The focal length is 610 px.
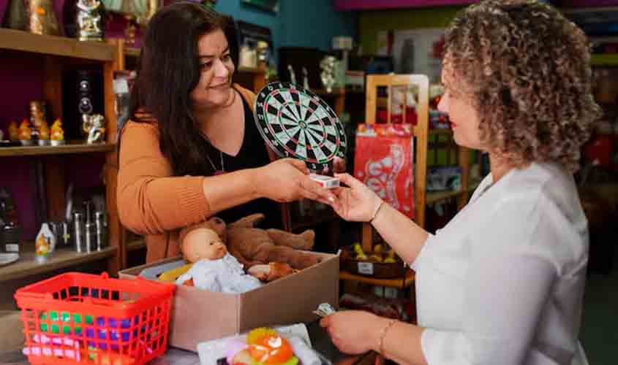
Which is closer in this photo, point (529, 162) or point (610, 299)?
point (529, 162)

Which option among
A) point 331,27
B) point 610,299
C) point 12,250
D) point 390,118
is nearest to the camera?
point 12,250

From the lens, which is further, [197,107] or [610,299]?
[610,299]

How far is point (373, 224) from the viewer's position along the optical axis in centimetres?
155

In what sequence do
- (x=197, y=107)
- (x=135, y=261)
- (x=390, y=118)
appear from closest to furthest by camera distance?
1. (x=197, y=107)
2. (x=135, y=261)
3. (x=390, y=118)

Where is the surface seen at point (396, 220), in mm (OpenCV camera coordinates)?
(216, 94, 1500)

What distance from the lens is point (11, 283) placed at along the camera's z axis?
2805mm

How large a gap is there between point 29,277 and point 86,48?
3.63 ft

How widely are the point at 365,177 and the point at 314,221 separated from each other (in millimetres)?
1151

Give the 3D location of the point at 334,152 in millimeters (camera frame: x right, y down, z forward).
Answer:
(70, -80, 1655)

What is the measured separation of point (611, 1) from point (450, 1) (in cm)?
224

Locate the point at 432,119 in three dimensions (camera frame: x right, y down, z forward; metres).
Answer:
(0.97, -0.50, 4.78)

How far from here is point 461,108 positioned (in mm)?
1126

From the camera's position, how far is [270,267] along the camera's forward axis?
139cm

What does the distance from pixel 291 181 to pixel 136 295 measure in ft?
1.45

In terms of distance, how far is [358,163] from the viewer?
143 inches

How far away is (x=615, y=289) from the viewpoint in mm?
5086

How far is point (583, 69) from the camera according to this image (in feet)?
3.41

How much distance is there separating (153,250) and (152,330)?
53 cm

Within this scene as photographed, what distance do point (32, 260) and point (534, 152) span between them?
2.40 m

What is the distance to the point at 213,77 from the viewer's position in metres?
1.72

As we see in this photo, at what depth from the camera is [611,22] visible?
7.59 m

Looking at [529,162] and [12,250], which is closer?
[529,162]
